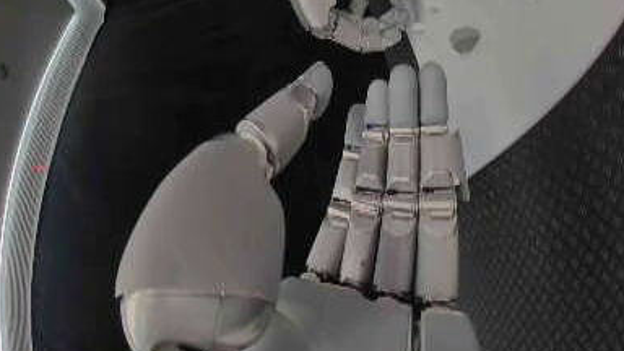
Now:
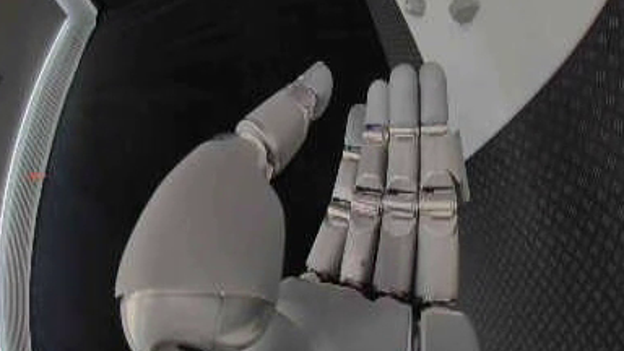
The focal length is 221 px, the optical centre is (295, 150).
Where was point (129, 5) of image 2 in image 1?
[135, 3]
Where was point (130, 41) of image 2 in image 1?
[136, 39]
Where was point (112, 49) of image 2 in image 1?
[118, 46]
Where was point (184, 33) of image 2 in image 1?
[189, 34]
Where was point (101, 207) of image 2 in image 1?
[103, 203]
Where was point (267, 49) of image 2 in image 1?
[271, 55]
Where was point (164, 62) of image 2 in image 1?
[169, 63]
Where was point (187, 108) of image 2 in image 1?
[191, 110]
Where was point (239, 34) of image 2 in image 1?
[244, 39]
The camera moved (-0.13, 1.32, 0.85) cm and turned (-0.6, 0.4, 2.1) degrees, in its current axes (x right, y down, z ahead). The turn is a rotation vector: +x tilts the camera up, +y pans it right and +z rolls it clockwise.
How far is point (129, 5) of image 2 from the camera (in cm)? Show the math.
Match in image 1: (135, 3)
Lens distortion: too large to triangulate
Depth by eye ~ 124.0 cm
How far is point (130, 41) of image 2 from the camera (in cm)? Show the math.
Match in image 1: (136, 39)
Lens distortion: too large to triangulate
Depth by eye ~ 106.6 cm
